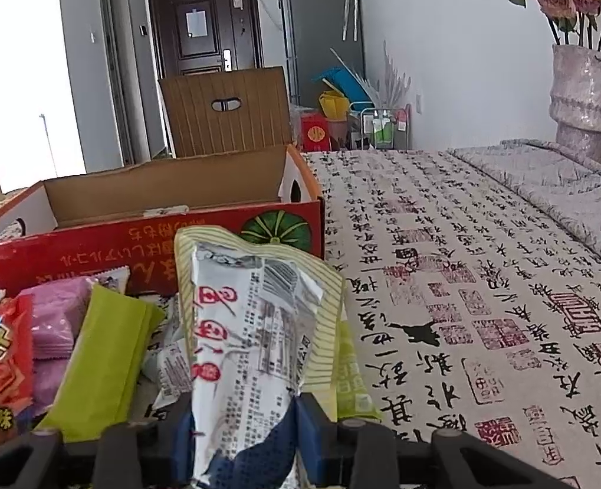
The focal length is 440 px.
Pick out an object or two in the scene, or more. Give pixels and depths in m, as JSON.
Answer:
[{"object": "white packet", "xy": [252, 346], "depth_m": 0.119}]

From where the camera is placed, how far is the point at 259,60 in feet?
15.02

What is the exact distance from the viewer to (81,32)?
8.613 feet

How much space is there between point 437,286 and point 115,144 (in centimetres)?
348.9

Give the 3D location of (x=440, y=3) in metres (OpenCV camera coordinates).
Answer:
(0.580, -0.969, 1.506)

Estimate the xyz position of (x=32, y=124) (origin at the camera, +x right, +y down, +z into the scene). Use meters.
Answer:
(-1.792, -0.887, 2.528)

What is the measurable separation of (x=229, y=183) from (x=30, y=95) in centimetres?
274.1

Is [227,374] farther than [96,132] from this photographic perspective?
No

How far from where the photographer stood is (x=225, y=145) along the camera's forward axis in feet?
4.33

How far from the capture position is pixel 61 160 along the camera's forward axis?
265.1cm

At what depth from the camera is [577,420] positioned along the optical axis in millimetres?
198

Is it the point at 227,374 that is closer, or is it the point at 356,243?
the point at 227,374

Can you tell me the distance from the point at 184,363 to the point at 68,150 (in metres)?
2.91

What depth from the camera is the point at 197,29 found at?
438.5 centimetres

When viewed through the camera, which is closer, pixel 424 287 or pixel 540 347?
pixel 540 347

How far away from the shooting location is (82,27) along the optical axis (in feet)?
8.65

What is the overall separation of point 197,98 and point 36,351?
3.863 feet

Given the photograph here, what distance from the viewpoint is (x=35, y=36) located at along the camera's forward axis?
2302 mm
